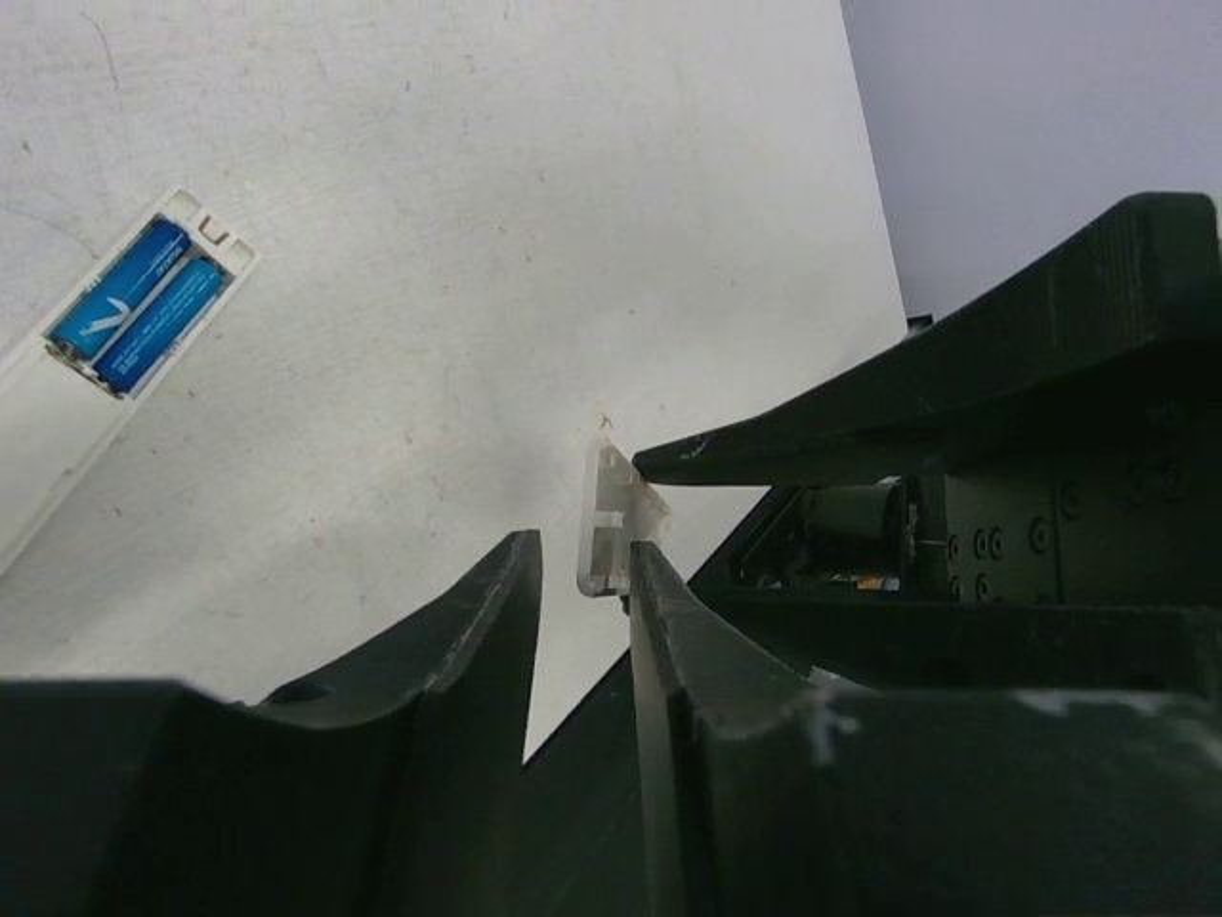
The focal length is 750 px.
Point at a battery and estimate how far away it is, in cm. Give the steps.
Pixel: (163, 243)
Endpoints: (65, 352), (181, 228)
Apparent span = √((181 - 65)² + (352 - 228)²) = 170 px
True span ≈ 4.4 cm
Distance = focal length · true span / apparent span = 750 · 4.4 / 170 = 19.4 cm
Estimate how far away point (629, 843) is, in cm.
37.3
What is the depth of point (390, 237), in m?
0.279
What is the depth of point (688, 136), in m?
0.426
